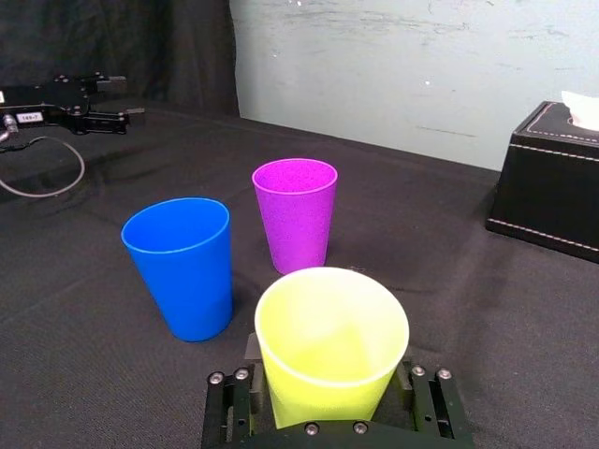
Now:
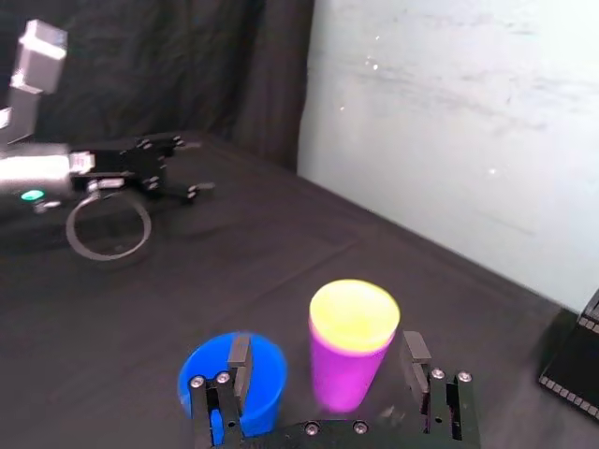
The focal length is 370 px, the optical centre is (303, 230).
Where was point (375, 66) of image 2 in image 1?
[299, 3]
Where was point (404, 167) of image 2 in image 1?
[345, 100]
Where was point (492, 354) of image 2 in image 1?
[444, 214]
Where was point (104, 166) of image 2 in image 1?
[17, 100]
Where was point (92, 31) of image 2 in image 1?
out of view
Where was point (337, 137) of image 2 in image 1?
[275, 85]
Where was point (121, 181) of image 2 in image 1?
[39, 114]
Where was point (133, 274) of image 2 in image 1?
[75, 212]
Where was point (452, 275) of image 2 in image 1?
[399, 166]
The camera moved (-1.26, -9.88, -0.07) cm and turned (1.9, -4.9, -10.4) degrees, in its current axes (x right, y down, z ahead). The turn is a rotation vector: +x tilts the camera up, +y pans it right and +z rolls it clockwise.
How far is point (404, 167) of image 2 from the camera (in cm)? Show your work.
Same point in image 1: (345, 100)
Lens distortion: small
With the camera's turn undone = (345, 100) rotated by (-1.9, 4.9, 10.4) degrees = (399, 124)
Shift in y = 124 - 167 = -43 px
Pixels from centre = 124 - 230 = -106 px
Depth = (focal length * move down - pixels from centre * move ahead) / shift = (370 * (-9.88) - (-106) * (-0.07)) / (-43) = (-3655.6 - 7.42) / (-43) = -3663.02 / (-43) = 85.2 cm
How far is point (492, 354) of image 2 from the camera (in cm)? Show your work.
Same point in image 1: (444, 214)
Lens distortion: small
With the camera's turn undone = (444, 214) rotated by (-1.9, 4.9, 10.4) degrees = (481, 255)
Shift in y = 255 - 354 = -99 px
Pixels from centre = 255 - 230 = 25 px
Depth = (focal length * move down - pixels from centre * move ahead) / shift = (370 * (-9.88) - 25 * (-0.07)) / (-99) = (-3655.6 - (-1.75)) / (-99) = -3653.85 / (-99) = 36.9 cm
